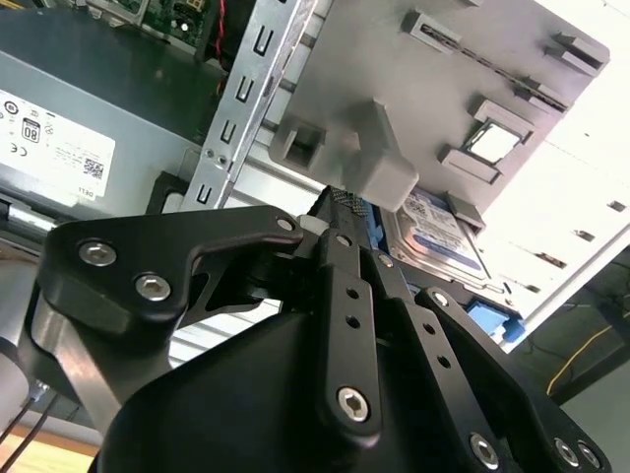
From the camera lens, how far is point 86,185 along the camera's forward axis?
219 mm

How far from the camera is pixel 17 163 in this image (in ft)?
0.700

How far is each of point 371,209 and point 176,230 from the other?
226mm

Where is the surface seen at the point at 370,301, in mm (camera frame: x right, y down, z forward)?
(14, 16, 95)

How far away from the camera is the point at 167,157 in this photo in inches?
8.20

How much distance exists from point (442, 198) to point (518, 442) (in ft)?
1.040

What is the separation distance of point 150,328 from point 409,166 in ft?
0.617

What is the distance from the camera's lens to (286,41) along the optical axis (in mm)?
175

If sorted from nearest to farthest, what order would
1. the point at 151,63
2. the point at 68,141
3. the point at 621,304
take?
the point at 68,141 → the point at 151,63 → the point at 621,304

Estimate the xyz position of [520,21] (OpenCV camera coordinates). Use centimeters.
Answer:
(16.0, -16.5, 29.8)

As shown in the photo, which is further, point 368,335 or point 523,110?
point 523,110

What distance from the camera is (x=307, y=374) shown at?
0.072 m

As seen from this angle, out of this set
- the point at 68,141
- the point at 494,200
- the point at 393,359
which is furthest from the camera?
the point at 494,200

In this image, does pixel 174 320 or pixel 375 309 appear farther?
pixel 375 309

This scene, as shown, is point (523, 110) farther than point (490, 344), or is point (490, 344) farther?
point (523, 110)

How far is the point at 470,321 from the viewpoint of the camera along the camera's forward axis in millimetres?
111

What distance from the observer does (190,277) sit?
0.079 m

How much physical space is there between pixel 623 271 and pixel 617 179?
1328 millimetres

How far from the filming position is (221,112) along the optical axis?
0.182 metres

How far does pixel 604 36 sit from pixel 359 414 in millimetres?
382

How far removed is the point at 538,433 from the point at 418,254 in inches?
7.12

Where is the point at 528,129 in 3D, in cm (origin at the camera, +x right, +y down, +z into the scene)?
(18.5, -9.0, 33.3)

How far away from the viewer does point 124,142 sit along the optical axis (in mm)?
205
